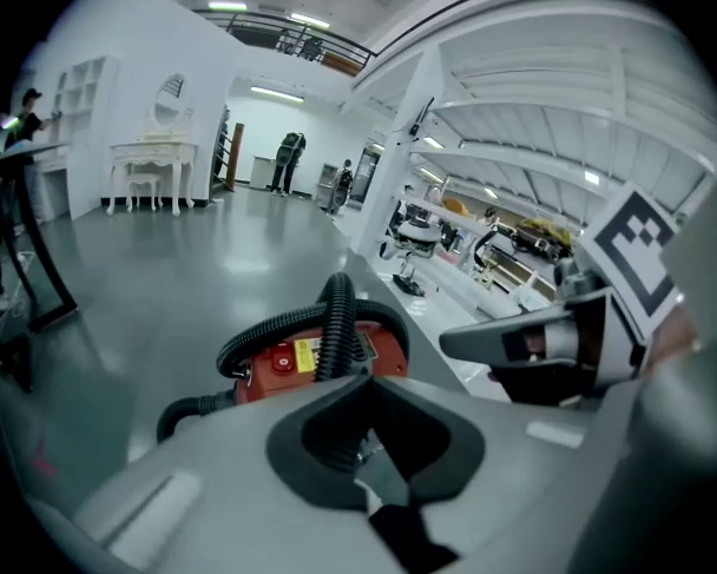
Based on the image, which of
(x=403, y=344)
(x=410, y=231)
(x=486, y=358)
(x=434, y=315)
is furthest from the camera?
(x=434, y=315)

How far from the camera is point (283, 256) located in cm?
136.7

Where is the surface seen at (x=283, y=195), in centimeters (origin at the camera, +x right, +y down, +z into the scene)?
(-172.7, -210.3, 366.5)

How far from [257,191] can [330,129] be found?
8.085ft

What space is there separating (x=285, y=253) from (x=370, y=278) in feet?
2.440

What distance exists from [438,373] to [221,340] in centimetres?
103.7

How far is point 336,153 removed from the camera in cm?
410.8

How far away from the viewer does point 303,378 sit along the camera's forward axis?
0.230 m

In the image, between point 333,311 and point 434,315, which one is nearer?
point 333,311

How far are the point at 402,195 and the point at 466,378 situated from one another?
151.2 cm

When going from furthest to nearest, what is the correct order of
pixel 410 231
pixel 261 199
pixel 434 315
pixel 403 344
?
pixel 261 199, pixel 434 315, pixel 410 231, pixel 403 344

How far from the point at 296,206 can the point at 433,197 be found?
254.8 centimetres

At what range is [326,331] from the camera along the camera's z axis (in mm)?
186

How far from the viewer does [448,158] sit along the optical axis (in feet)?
3.487

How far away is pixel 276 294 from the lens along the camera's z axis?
0.976 m

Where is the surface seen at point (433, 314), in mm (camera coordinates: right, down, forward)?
(708, 259, 1594)

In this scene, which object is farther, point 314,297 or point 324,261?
point 324,261

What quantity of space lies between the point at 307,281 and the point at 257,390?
1009 mm

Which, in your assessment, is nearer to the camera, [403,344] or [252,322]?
[403,344]

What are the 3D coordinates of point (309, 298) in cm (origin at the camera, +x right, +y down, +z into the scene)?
(-29.1, 7.0, 103.9)

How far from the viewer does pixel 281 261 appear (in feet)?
4.262

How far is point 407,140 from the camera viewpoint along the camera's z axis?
1.258 m

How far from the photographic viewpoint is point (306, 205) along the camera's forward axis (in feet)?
11.181
